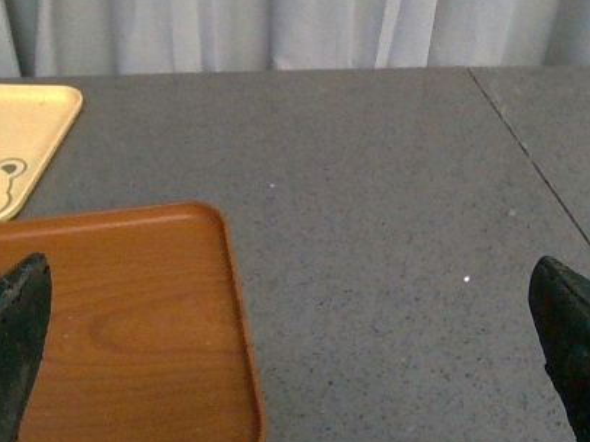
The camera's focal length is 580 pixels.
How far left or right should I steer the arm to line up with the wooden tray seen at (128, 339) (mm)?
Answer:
left: 82 millimetres
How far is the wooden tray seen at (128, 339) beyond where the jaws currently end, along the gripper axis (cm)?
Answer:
18.1 centimetres
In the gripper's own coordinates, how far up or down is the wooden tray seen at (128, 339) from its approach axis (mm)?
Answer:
down: 226 millimetres
